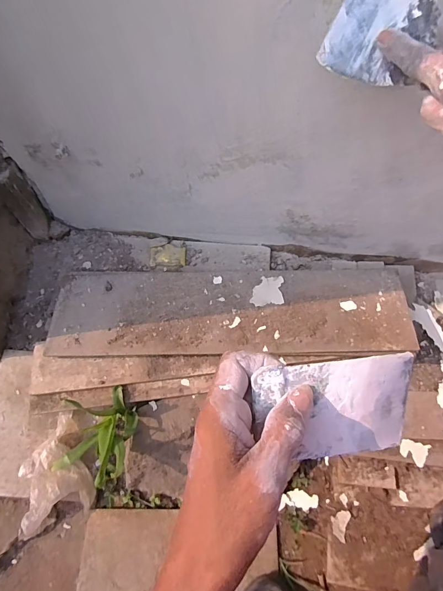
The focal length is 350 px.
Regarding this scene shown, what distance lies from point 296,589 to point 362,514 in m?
0.147

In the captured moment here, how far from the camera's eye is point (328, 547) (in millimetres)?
547

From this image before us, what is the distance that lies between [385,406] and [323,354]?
328 millimetres

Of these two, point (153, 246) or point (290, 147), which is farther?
point (153, 246)

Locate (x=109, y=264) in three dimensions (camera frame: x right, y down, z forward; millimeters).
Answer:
(-214, -59, 677)

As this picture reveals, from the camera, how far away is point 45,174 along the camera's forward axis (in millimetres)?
579

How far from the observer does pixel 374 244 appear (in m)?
0.641

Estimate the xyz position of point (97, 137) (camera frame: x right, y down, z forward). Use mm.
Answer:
(-179, -228, 513)

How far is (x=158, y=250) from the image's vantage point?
68.0 centimetres

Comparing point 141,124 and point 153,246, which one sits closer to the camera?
point 141,124

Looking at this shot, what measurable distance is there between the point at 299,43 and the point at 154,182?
287 mm

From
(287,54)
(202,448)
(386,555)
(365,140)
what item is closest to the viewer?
(202,448)

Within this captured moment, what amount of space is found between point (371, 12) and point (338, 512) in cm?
64.5

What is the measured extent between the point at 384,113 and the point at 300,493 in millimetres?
573

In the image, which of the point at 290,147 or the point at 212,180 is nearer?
the point at 290,147

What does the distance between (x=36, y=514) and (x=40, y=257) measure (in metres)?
0.442

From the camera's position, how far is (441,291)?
67.2 cm

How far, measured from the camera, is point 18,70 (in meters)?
0.438

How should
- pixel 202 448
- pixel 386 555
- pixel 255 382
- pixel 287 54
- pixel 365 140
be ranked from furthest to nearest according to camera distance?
pixel 386 555 > pixel 365 140 > pixel 287 54 > pixel 255 382 > pixel 202 448

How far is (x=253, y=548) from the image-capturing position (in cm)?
18.1

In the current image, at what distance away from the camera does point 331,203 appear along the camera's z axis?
0.566 m

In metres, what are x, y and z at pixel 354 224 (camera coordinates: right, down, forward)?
(0.228, -0.121, 0.602)

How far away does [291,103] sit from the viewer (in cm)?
43.1
